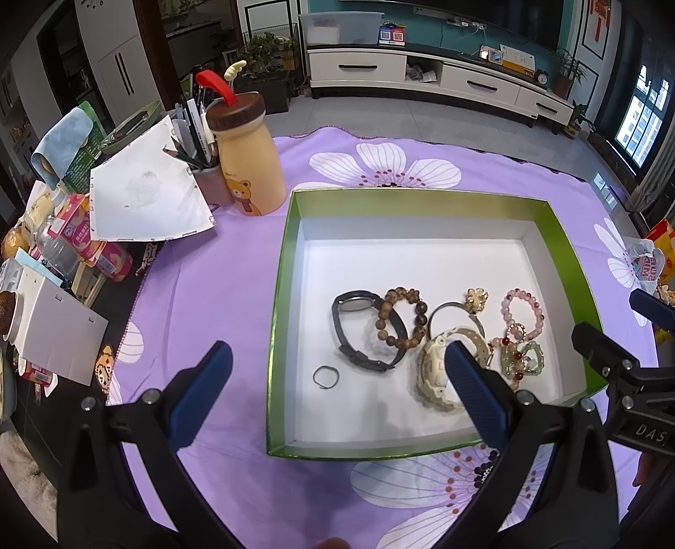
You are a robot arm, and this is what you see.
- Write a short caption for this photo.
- Robot gripper jaws hover over an open box of bracelets and other accessories on a purple floral tablecloth.
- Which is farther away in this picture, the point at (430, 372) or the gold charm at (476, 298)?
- The gold charm
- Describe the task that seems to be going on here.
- Grippers seem to be picking up or sorting jewelry in an open box.
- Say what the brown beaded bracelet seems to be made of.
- It seems to be made of wooden beads.
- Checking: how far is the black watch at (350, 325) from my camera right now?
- 0.229m
